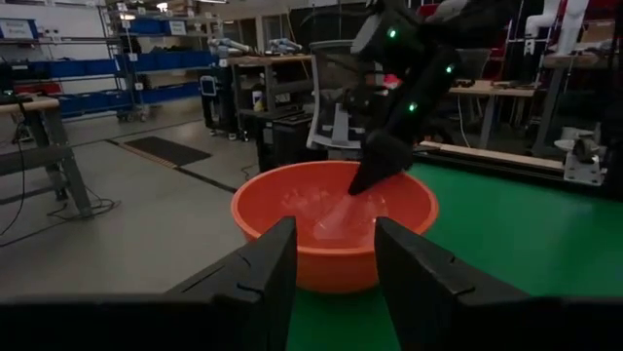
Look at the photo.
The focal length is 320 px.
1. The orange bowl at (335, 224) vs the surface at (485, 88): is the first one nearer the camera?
yes
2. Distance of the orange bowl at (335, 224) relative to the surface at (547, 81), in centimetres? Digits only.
233.5
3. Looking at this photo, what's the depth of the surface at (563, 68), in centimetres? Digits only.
188.4
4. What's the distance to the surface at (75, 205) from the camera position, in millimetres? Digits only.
2414
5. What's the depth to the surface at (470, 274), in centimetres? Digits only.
6.6
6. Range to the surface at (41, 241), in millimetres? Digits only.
2054
